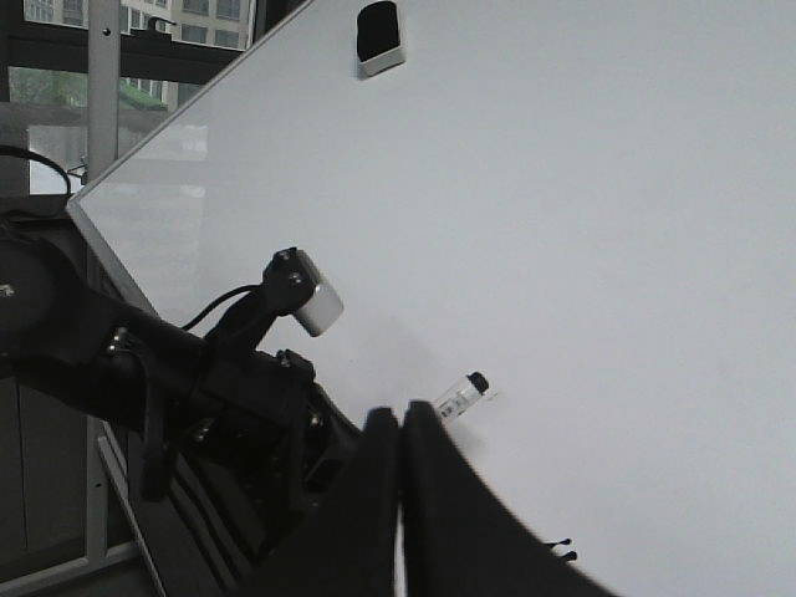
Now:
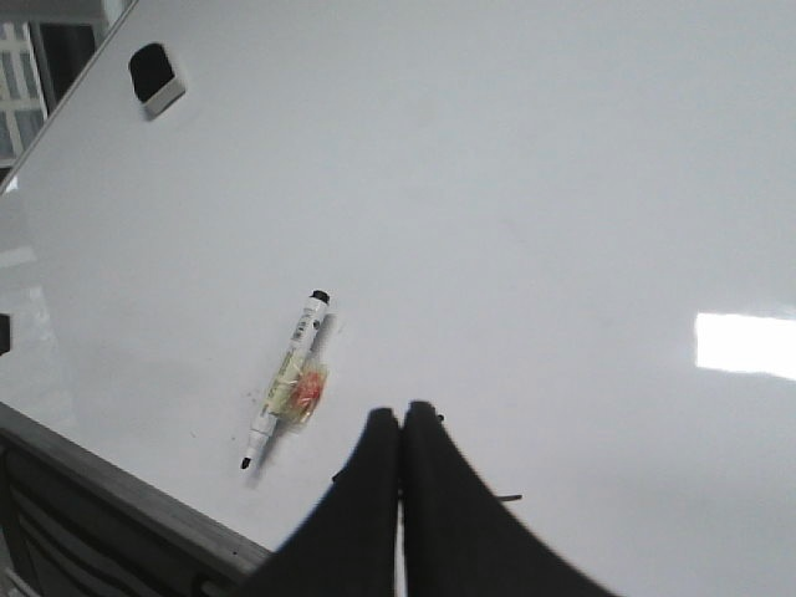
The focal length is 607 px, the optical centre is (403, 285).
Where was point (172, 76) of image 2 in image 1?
[397, 44]
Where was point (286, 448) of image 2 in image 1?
hidden
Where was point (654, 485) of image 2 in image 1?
out of view
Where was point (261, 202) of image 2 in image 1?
[447, 216]
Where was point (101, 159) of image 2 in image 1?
[303, 102]
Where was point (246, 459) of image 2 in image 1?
hidden
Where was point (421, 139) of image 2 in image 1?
[643, 221]
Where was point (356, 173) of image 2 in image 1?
[557, 228]
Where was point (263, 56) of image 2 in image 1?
[494, 53]
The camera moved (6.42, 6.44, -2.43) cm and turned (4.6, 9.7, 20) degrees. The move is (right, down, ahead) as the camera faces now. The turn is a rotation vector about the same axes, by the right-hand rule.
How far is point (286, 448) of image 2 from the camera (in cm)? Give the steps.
Match in image 1: hidden, so can't triangulate
Estimated depth: about 41.4 cm
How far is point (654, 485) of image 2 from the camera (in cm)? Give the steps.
Match in image 1: out of view, so can't triangulate
Estimated depth: about 29.9 cm
